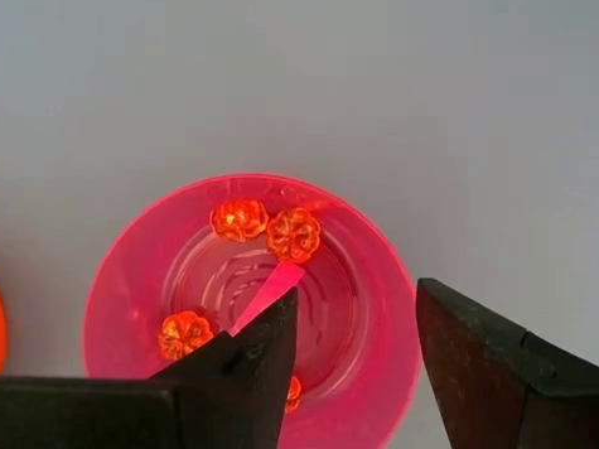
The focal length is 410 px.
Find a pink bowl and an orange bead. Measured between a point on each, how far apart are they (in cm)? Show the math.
Pink bowl: pixel (173, 270), depth ≈ 18.0 cm
Orange bead: pixel (240, 217), depth ≈ 16.5 cm
Offset in the image plane ≈ 4.0 cm
Depth offset = 18.0 - 16.5 = 1.5 cm
Straight-line distance = √(offset in the image plane² + depth offset²) = √(4.0² + 1.5²) = 4.3 cm
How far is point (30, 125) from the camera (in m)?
0.181
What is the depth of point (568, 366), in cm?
6.1
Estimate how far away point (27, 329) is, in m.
0.187
